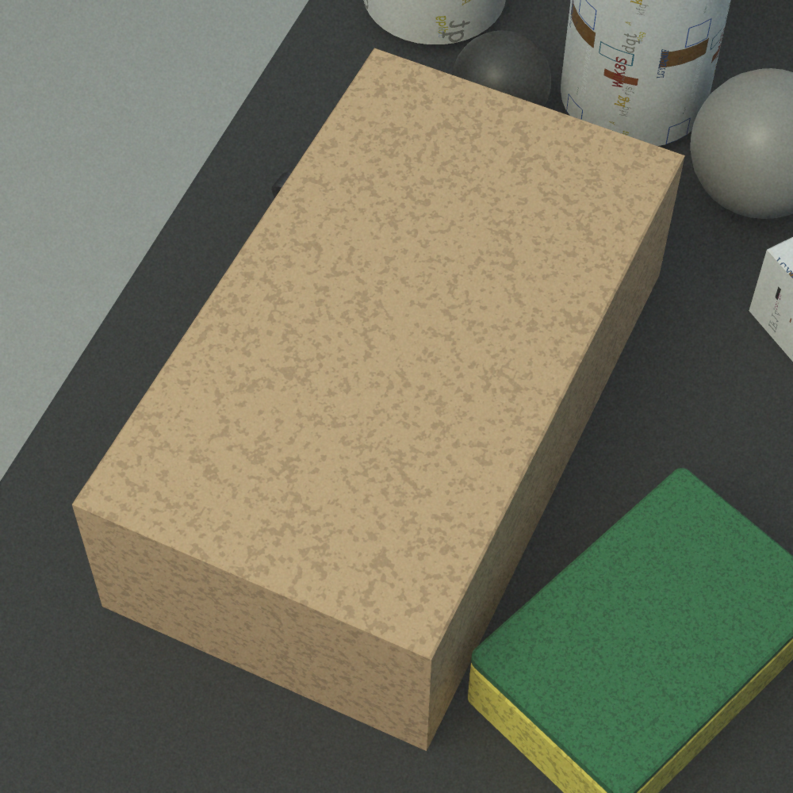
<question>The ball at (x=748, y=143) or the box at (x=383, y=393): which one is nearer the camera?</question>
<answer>box</answer>
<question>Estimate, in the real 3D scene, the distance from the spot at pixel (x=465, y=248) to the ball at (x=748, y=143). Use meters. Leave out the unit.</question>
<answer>0.127</answer>
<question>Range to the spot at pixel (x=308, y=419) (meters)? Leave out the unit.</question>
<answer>0.548</answer>
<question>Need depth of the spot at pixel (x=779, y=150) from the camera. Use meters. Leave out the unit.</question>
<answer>0.640</answer>
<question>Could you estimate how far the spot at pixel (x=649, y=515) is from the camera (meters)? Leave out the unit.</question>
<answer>0.570</answer>
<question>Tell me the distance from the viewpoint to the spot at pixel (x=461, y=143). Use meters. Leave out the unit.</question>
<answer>0.611</answer>
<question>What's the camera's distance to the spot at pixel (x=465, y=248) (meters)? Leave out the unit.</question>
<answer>0.586</answer>
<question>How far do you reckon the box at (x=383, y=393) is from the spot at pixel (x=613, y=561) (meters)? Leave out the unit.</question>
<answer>0.092</answer>
